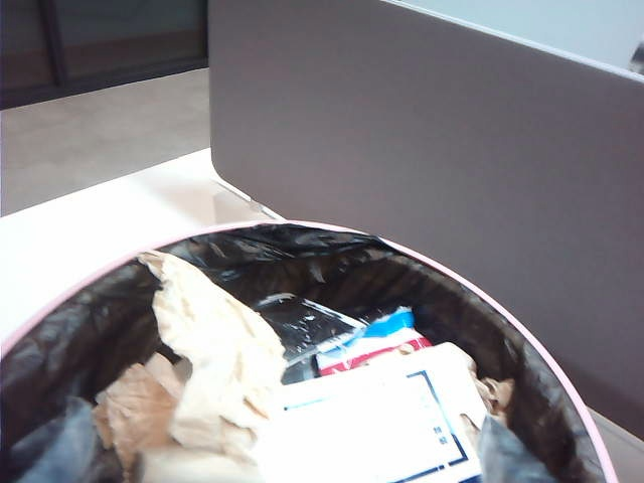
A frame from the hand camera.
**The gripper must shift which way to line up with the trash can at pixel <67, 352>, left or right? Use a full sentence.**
The side of the gripper that the trash can at pixel <67, 352> is on is the left.

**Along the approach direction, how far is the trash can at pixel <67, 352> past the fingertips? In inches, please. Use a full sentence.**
Looking down the gripper's axis, the fingertips are behind the trash can at pixel <67, 352> by 3.1 inches.

